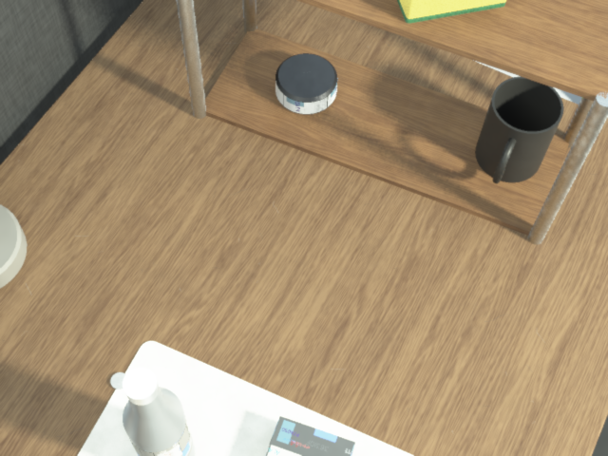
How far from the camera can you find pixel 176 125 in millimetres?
1224

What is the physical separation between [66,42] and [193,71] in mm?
229

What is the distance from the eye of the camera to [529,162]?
44.94 inches

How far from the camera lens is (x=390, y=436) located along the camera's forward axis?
1.016 meters

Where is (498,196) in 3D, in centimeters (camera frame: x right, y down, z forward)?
(25.4, -4.2, 116.8)

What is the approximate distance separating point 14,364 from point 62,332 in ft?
0.211

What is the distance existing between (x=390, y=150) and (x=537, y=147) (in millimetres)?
195

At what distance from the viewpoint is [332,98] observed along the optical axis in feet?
4.008

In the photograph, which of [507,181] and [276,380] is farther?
[507,181]

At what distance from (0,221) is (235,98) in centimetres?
35.5

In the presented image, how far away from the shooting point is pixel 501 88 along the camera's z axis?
112.6 centimetres

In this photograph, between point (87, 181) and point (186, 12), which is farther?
point (87, 181)

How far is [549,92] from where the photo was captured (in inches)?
44.27

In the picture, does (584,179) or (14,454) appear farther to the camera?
(584,179)

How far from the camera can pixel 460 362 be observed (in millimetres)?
1062

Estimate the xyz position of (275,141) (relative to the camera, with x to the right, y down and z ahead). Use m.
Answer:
(-0.039, -0.118, 1.215)

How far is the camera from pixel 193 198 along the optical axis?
116.8cm

